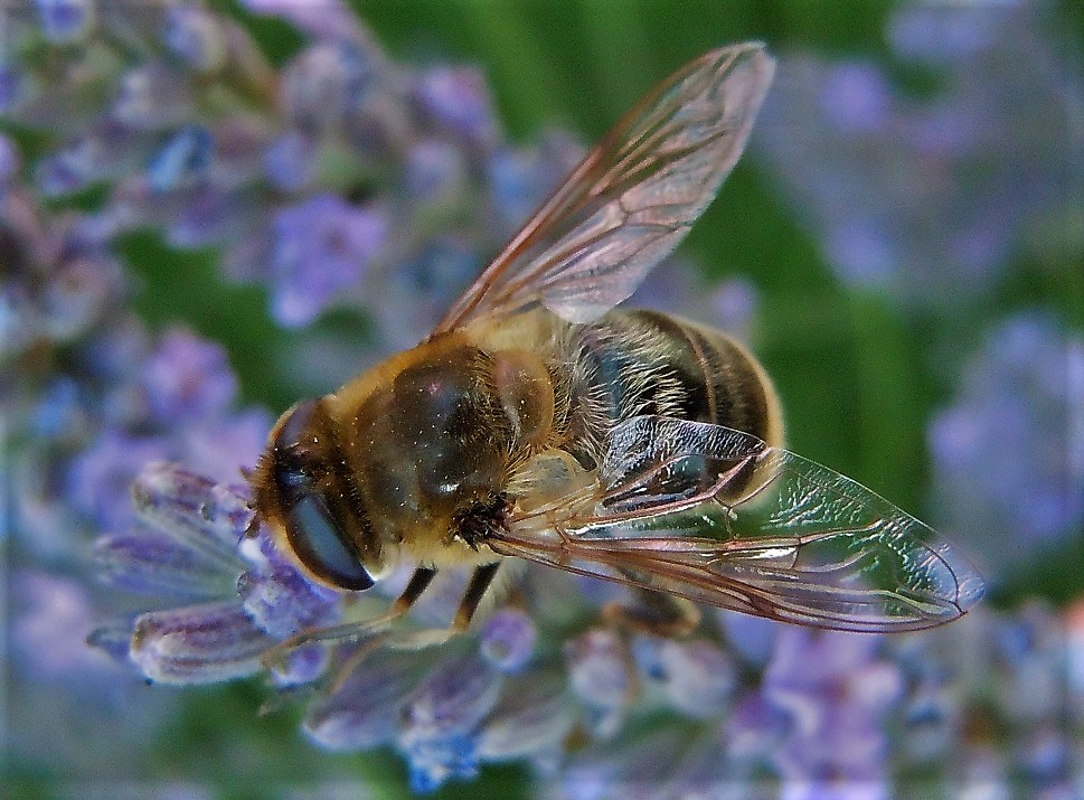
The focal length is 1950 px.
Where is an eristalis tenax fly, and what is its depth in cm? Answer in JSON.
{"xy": [597, 423], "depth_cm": 4.7}
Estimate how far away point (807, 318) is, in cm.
6.9
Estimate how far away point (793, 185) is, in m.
0.066
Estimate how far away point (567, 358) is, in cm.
4.8
